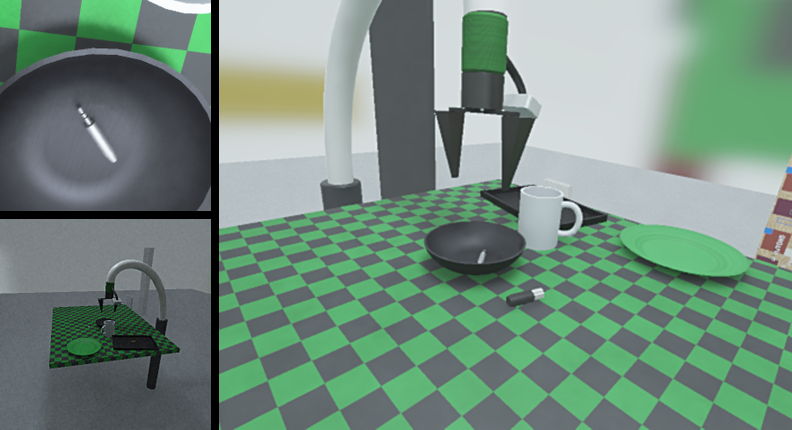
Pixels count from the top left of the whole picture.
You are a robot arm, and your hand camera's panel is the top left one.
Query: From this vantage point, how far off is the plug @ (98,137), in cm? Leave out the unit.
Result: 23.0
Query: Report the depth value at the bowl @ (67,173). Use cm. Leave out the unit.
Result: 24.8
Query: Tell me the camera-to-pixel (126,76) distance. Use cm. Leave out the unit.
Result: 21.5
